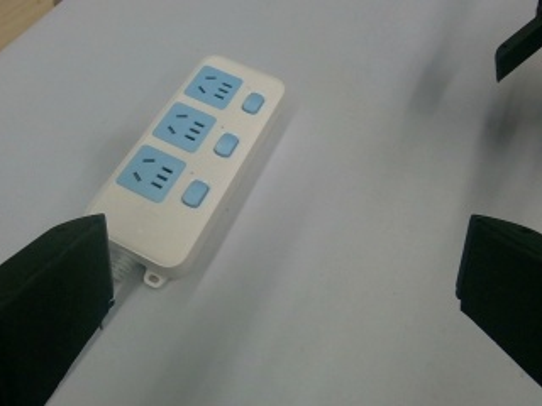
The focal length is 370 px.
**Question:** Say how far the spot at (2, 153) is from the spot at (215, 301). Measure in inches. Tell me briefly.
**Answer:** Straight line: 7.7 inches.

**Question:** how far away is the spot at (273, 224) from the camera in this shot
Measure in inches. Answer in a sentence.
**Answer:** It's about 10.3 inches away.

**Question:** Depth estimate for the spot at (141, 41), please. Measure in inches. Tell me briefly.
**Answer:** Estimated at 12.7 inches.

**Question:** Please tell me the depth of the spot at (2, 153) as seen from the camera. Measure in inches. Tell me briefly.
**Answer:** Roughly 10.3 inches from the viewpoint.

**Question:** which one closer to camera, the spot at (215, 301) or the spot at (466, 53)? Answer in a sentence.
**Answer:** The spot at (215, 301) is closest.

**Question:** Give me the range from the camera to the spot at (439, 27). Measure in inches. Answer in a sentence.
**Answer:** The camera is 14.6 inches from the spot at (439, 27).

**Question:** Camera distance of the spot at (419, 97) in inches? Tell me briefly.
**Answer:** Approximately 12.9 inches.

